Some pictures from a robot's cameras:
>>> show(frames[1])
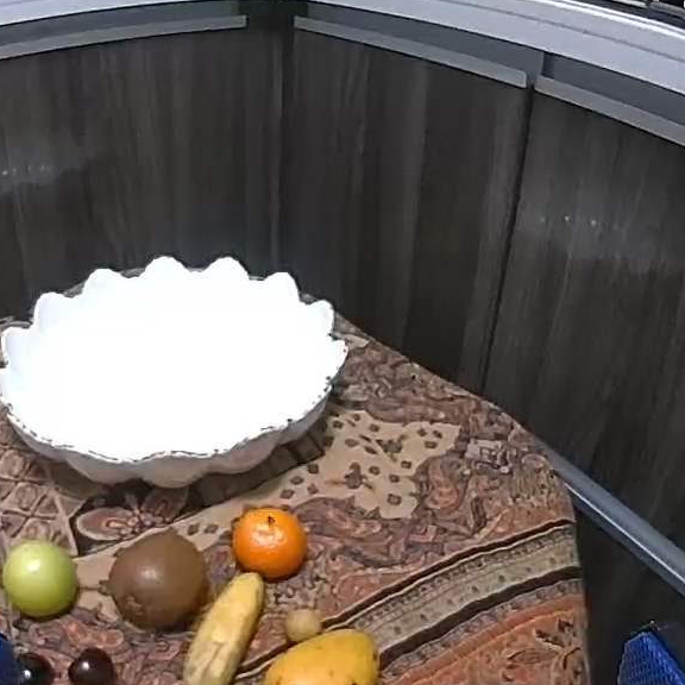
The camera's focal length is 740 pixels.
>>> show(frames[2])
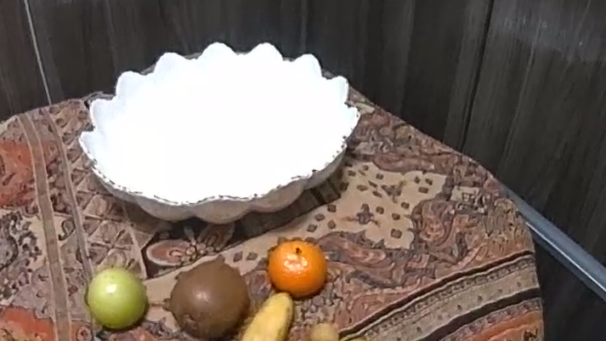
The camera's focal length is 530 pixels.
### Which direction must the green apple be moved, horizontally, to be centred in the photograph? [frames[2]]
Right

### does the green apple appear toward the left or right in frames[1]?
Left

